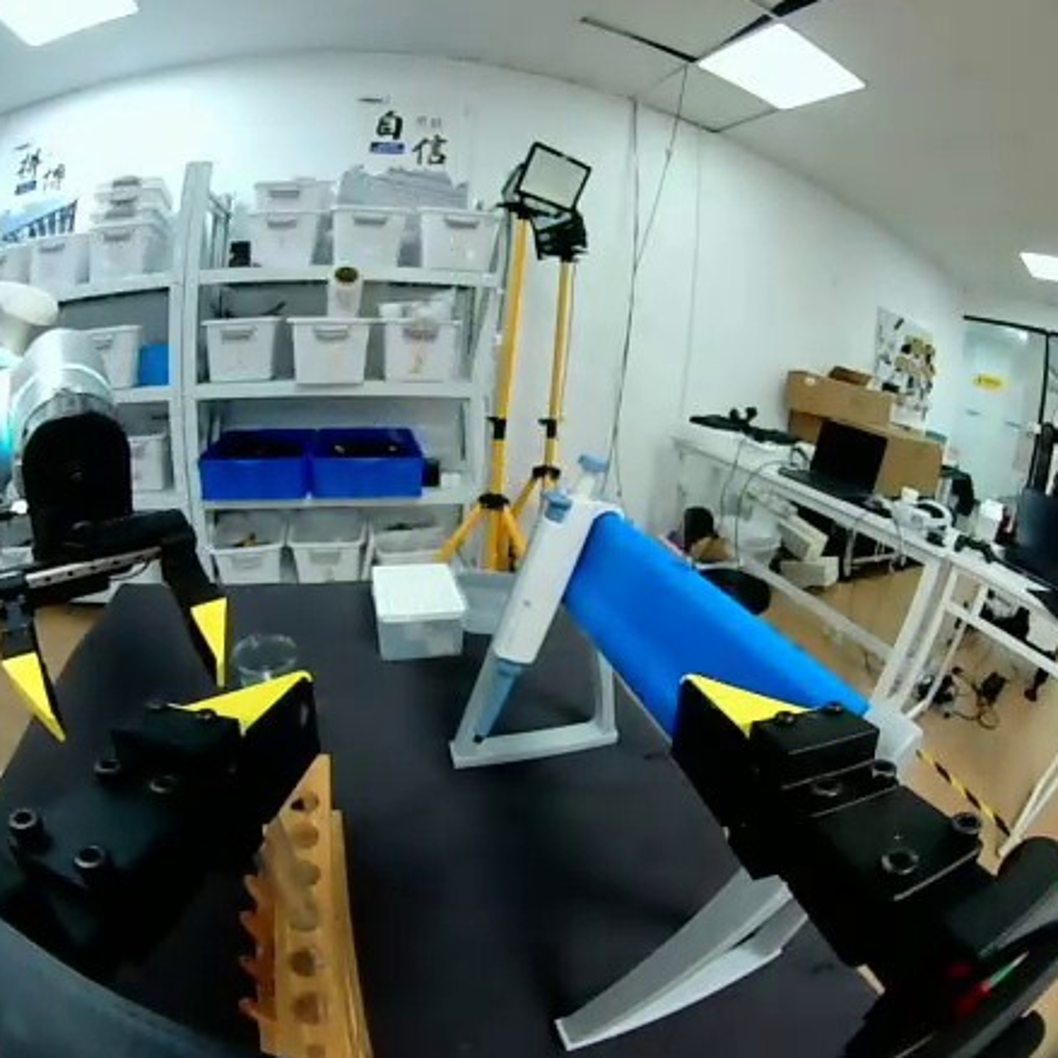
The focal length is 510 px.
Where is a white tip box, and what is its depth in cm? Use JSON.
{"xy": [422, 608], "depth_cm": 58.2}
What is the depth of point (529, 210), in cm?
155.8
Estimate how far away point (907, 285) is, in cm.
306.0
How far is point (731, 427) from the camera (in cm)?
221.1
